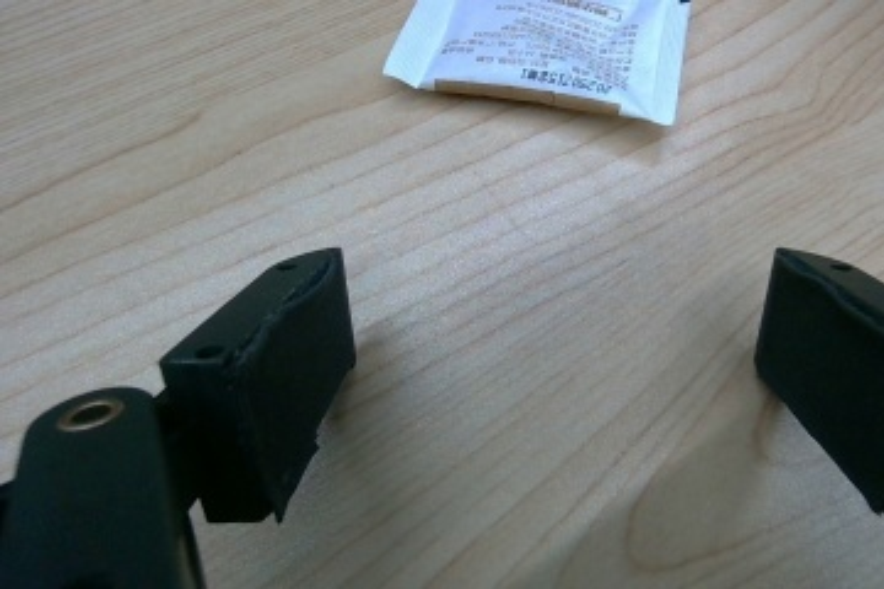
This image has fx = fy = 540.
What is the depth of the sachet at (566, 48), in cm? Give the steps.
Physical size: about 7.0 cm
Opposite edges: (404, 27), (681, 63)
Size in the image = sqrt((681 - 404)^2 + (63 - 27)^2) = 279 px
Distance from the camera = focal length * physical size / size in the image = 540 * 7.0 / 279 = 13.5 cm
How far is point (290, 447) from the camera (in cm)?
7.2
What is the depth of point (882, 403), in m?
0.07
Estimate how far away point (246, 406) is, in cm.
6.3
